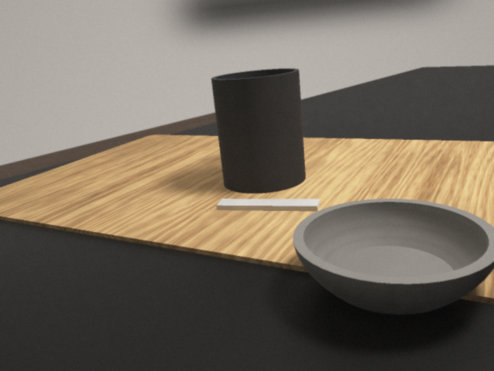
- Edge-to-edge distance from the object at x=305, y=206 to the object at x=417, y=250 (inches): 2 in
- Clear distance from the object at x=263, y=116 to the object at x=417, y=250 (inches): 4 in
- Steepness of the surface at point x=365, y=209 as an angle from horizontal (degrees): 76 degrees
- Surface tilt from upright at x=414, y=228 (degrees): 35 degrees
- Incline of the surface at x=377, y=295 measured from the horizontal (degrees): 66 degrees
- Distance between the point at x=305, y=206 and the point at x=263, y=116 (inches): 3 in
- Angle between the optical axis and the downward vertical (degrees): 72 degrees
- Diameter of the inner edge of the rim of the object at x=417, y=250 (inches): 3 in
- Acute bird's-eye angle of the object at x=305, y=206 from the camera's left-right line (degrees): 16 degrees
